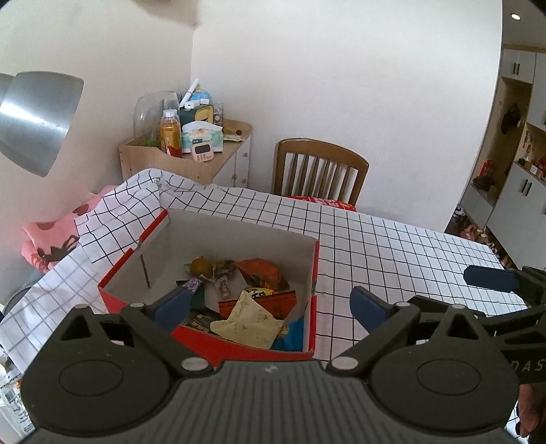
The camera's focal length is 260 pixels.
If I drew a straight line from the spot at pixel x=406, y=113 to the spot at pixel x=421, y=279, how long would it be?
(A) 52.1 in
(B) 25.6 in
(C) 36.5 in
(C) 36.5 in
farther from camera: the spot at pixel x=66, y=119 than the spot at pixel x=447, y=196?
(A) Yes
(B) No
(B) No
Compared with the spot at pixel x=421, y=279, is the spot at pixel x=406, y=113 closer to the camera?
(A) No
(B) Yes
(A) No
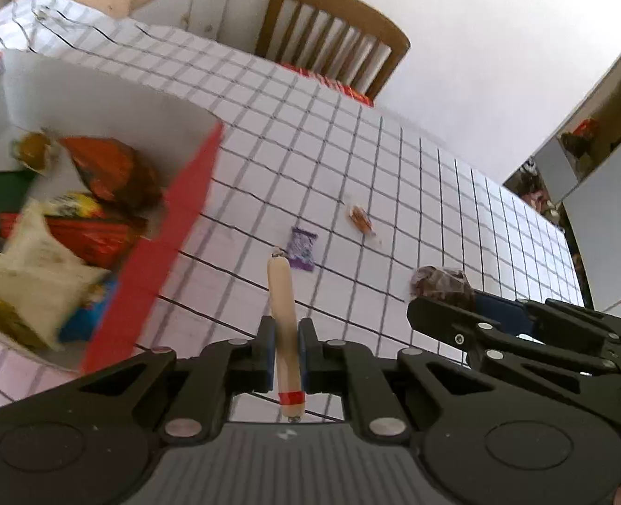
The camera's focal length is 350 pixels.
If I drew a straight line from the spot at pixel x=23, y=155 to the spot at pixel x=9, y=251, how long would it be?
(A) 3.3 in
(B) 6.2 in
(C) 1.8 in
(B) 6.2 in
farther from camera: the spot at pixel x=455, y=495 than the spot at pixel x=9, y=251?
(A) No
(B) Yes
(A) No
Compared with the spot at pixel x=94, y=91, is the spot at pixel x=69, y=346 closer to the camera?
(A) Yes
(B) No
(A) Yes
